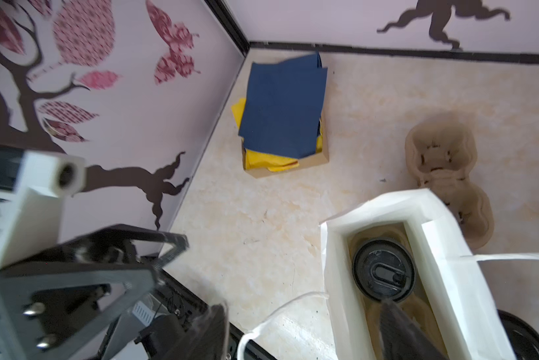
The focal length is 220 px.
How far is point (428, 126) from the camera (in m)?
0.412
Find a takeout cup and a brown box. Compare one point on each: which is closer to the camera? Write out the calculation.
Takeout cup: at (383, 273), depth ≈ 31.1 cm
Brown box: at (315, 159), depth ≈ 50.8 cm
Compare the depths: 31.1 < 50.8
Answer: takeout cup
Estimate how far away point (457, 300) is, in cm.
19.3
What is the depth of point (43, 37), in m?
0.407
